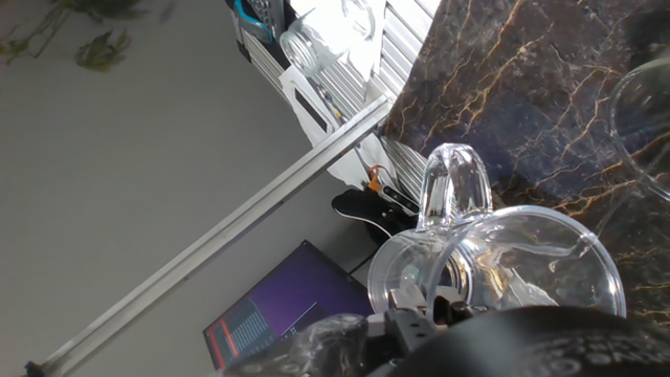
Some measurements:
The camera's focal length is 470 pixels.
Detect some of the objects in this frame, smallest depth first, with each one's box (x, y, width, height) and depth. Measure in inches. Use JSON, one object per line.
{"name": "metal rail", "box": [42, 96, 350, 281], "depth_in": 21.7}
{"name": "clear glass jar", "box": [280, 0, 95, 76], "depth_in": 22.4}
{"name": "computer monitor", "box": [203, 241, 170, 128], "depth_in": 39.4}

